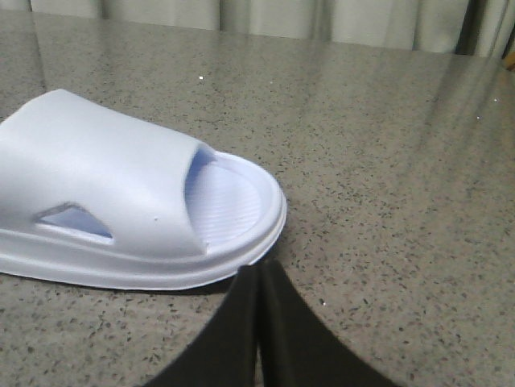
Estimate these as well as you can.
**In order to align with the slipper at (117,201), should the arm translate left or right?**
Should be left.

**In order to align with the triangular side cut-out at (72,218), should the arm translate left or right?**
Should be left.

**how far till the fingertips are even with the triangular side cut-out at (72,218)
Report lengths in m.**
Looks like 0.059 m.

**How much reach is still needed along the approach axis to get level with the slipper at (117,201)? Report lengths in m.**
0.050 m ahead.

